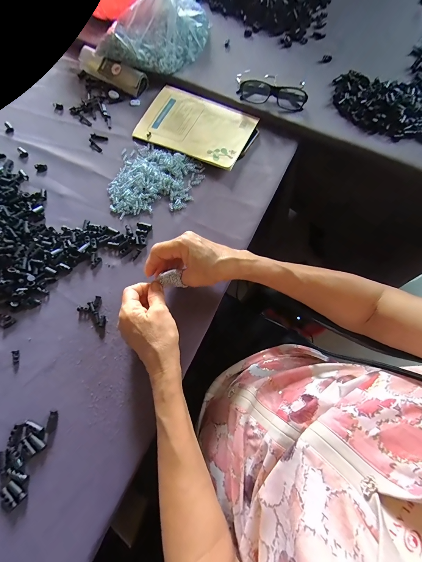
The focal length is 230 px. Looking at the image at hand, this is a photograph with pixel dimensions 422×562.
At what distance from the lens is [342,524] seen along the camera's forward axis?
159mm

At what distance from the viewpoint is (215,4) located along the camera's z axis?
585mm

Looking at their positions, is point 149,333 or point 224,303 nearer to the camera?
point 149,333

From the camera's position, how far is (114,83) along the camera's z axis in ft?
1.601

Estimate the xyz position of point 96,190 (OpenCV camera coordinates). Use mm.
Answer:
(-203, -161, 411)

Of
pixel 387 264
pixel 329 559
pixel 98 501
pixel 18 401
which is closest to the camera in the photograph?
pixel 329 559

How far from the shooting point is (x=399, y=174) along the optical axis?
17.26 inches

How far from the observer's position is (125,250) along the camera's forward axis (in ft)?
1.197

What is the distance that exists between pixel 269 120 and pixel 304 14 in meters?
0.385

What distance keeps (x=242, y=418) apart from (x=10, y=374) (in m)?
0.310

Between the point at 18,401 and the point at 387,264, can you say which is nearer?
the point at 18,401

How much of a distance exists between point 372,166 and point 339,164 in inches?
2.39

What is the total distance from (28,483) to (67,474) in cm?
4.3

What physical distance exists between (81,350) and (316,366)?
0.320 metres

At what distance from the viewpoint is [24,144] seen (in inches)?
17.40

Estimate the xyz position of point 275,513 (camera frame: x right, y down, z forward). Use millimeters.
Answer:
(57, 205, 205)

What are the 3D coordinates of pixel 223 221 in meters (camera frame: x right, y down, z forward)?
(0.021, -0.100, 0.393)

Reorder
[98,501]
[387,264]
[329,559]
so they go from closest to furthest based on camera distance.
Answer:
[329,559] → [98,501] → [387,264]

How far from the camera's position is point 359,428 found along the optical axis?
19.0 cm

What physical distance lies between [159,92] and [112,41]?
124 mm

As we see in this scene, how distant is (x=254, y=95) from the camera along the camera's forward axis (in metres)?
0.458

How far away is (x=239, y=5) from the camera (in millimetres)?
568

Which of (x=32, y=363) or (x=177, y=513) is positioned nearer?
(x=177, y=513)
